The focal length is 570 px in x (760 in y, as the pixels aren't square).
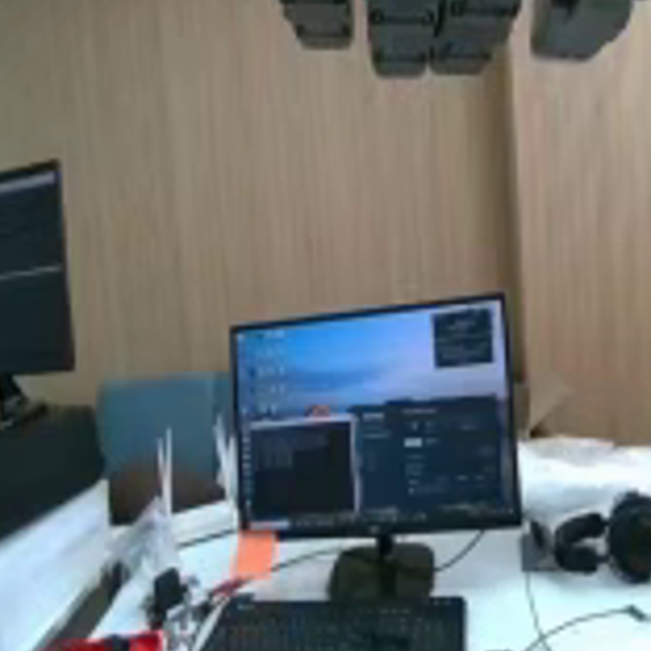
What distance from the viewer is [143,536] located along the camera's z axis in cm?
120.7

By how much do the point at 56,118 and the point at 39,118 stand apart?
8.6cm

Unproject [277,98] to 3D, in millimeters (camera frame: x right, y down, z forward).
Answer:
(-232, -841, 2802)

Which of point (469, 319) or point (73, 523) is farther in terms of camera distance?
point (73, 523)

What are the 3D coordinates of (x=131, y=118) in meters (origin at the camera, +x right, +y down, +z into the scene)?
(-0.961, -0.776, 2.893)

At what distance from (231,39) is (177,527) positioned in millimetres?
1970

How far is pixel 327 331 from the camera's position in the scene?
1.12 meters

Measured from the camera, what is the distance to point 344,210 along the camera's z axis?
9.214 feet

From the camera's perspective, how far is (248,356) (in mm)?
1160

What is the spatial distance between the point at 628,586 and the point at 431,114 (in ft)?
6.84

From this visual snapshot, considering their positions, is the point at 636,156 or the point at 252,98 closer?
the point at 636,156

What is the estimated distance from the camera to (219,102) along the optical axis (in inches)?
111.64

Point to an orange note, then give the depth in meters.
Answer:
(256, 557), 1.116 meters

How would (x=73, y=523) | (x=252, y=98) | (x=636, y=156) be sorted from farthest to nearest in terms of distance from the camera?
(x=252, y=98) > (x=636, y=156) > (x=73, y=523)

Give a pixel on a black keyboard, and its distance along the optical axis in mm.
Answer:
[340, 636], 954 mm

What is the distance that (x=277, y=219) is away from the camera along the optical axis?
2846mm

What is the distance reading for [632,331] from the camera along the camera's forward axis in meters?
2.48

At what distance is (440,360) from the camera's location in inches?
41.82

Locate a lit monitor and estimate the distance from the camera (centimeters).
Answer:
(377,423), 109.0 centimeters

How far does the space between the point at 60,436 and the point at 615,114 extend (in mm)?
2360
